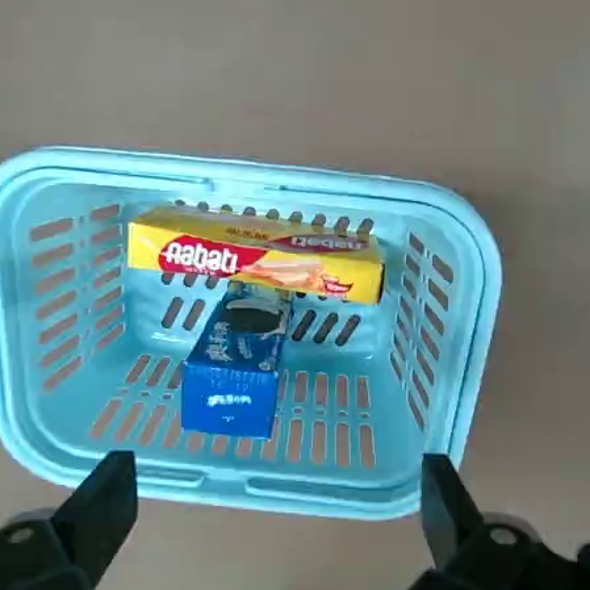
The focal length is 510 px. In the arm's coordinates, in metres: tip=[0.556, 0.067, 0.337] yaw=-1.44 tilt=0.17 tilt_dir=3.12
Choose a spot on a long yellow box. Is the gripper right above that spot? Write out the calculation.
Long yellow box: pixel (281, 254)
Spot straight below the gripper: (311, 270)
Gap right in the image ≈ -0.023 m
Gap up in the image ≈ 0.012 m
Image right, in the arm's axes = (cos(yaw), sin(yaw)) = (cos(-1.44), sin(-1.44)) = (0.130, -0.991)
Image up, in the arm's axes = (-sin(yaw), cos(yaw)) = (0.991, 0.130)
Move = gap right × image right + gap up × image up = -0.023 × (0.130, -0.991) + 0.012 × (0.991, 0.130) = (0.009, 0.024) m
New position = tip + move = (0.556, 0.067) + (0.009, 0.024) = (0.565, 0.091) m
Length of the move = √(0.009² + 0.024²) = 0.026 m
Lined up (within 0.02 m)? 0.026 ≥ 0.02, so no
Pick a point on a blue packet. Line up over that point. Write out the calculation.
Blue packet: pixel (231, 372)
Spot straight below the gripper: (311, 270)
Gap right in the image ≈ -0.049 m
Gap up in the image ≈ -0.049 m
Image right, in the arm's axes = (cos(yaw), sin(yaw)) = (cos(-1.44), sin(-1.44)) = (0.130, -0.991)
Image up, in the arm's axes = (-sin(yaw), cos(yaw)) = (0.991, 0.130)
Move = gap right × image right + gap up × image up = -0.049 × (0.130, -0.991) + (-0.049) × (0.991, 0.130) = (-0.055, 0.042) m
New position = tip + move = (0.556, 0.067) + (-0.055, 0.042) = (0.501, 0.109) m
Length of the move = √((-0.055)² + 0.042²) = 0.069 m
Lined up to begin with (within 0.02 m)? 0.069 ≥ 0.02, so no
